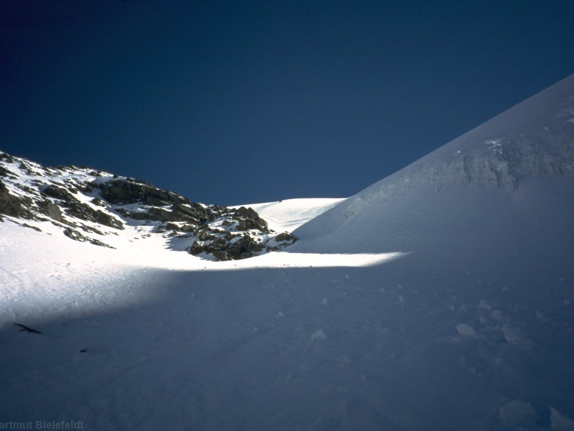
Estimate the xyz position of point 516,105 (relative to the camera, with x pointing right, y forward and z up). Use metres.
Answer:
(21.89, 26.15, 10.47)

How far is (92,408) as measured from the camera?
14.7 feet

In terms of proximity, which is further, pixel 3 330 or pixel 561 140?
pixel 561 140

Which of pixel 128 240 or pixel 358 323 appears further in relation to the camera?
pixel 128 240

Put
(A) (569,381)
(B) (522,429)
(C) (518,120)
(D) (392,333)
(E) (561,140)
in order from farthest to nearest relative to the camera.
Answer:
(C) (518,120), (E) (561,140), (D) (392,333), (A) (569,381), (B) (522,429)

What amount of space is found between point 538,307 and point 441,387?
484cm

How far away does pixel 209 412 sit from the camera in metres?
4.37

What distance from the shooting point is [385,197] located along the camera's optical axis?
25348 millimetres

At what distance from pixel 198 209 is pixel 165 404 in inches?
2907

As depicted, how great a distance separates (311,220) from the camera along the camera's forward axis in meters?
37.7

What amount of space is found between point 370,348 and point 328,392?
5.61ft

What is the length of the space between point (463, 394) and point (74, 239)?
1427 inches

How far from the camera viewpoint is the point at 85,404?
4.58 metres

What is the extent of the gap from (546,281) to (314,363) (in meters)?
8.86

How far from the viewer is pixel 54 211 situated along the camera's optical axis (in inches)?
1681

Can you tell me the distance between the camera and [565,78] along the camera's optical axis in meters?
24.8

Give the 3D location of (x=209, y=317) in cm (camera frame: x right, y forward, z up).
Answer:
(-259, 867, -337)

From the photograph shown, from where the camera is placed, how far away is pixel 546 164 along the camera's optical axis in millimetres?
17744

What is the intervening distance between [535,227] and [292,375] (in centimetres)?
1592

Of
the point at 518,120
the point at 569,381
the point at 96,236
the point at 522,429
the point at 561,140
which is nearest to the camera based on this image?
the point at 522,429

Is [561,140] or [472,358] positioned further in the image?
[561,140]

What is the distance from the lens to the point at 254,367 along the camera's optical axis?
559cm

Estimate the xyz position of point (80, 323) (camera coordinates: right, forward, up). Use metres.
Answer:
(-6.55, 8.17, -3.42)
